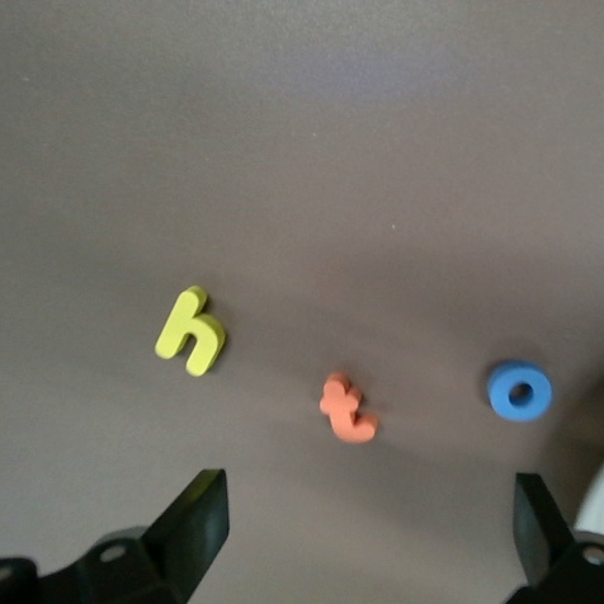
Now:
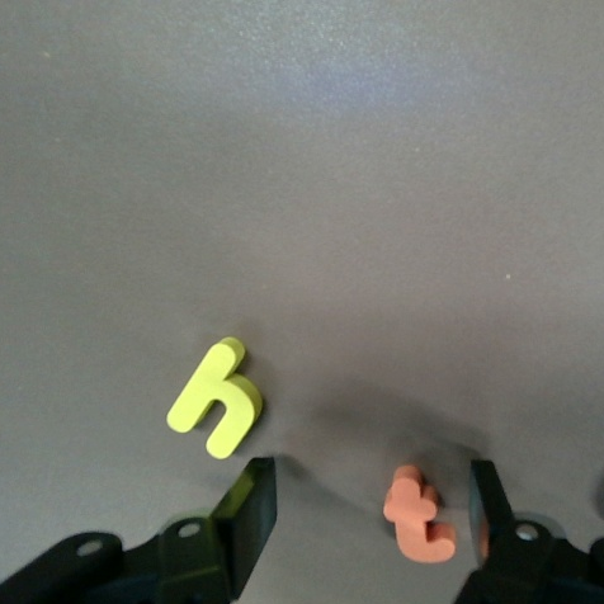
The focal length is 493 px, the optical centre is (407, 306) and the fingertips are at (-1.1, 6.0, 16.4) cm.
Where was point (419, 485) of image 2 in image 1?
[344, 386]
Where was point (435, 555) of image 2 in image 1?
[360, 436]
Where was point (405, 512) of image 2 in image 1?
[335, 406]
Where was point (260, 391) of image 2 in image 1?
[223, 324]
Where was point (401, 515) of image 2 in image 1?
[333, 409]
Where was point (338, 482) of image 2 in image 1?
[286, 388]
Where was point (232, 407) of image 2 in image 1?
[202, 338]
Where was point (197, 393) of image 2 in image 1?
[174, 329]
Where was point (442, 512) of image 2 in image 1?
[363, 404]
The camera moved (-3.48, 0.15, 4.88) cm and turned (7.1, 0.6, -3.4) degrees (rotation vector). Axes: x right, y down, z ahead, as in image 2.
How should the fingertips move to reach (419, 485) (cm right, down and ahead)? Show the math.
Match in image 1: (344, 386)
Lens distortion: small
Without the rotation = (344, 386) rotated by (-7.1, -0.6, 3.4) degrees = (330, 446)
Disparity in x = 330 − 419 = -89 px
Pixels from centre = 330 − 407 = -77 px
Depth = (focal length × move right − pixels from centre × move ahead) ÷ disparity = (493 × (-3.48) − (-77) × 4.88) ÷ (-89) = (-1715.64 − (-375.76)) ÷ (-89) = -1339.88 ÷ (-89) = 15.1 cm
Right of the camera = (x − centre x) × depth ÷ focal length = (419 − 407) × 15.1 ÷ 493 = 0.4 cm
Down from the camera = (y − centre y) × depth ÷ focal length = (485 − 306) × 15.1 ÷ 493 = 5.5 cm
From the fingertips = (right, down, depth) − fingertips = (0.4, 5.5, 15.1) − (-1.1, 6.0, 16.4) = (1.5, -0.5, -1.3) cm
Between the fingers? yes
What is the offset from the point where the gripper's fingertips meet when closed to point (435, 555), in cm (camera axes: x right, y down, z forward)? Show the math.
Match in image 1: (360, 436)
Lens distortion: small
Without the rotation = (360, 436) rotated by (-7.1, -0.6, 3.4) degrees = (343, 501)
Disparity in x = 343 − 435 = -92 px
Pixels from centre = 343 − 407 = -64 px
Depth = (focal length × move right − pixels from centre × move ahead) ÷ disparity = (493 × (-3.48) − (-64) × 4.88) ÷ (-92) = (-1715.64 − (-312.32)) ÷ (-92) = -1403.32 ÷ (-92) = 15.3 cm
Right of the camera = (x − centre x) × depth ÷ focal length = (435 − 407) × 15.3 ÷ 493 = 0.9 cm
Down from the camera = (y − centre y) × depth ÷ focal length = (555 − 306) × 15.3 ÷ 493 = 7.7 cm
From the fingertips = (right, down, depth) − fingertips = (0.9, 7.7, 15.3) − (-1.1, 6.0, 16.4) = (2.0, 1.7, -1.1) cm
Between the fingers? maybe
